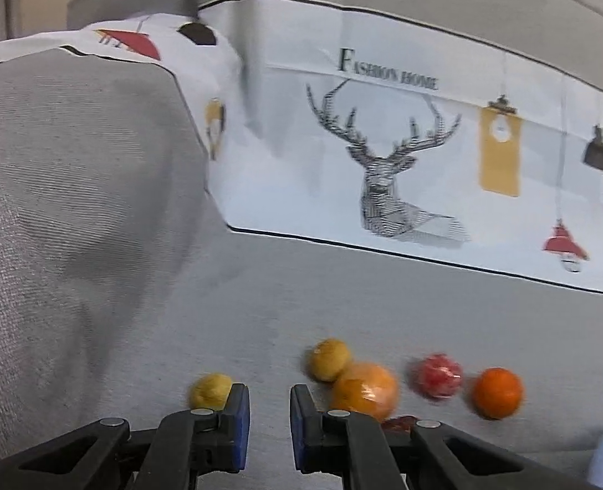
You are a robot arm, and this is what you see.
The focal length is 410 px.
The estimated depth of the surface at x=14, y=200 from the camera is 130 millimeters.
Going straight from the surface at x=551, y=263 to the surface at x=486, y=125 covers 188 millimeters.
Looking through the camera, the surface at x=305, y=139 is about 475 millimeters away.
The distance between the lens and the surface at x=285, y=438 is 221 millimeters.
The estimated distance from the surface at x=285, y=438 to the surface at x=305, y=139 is 347 millimeters.
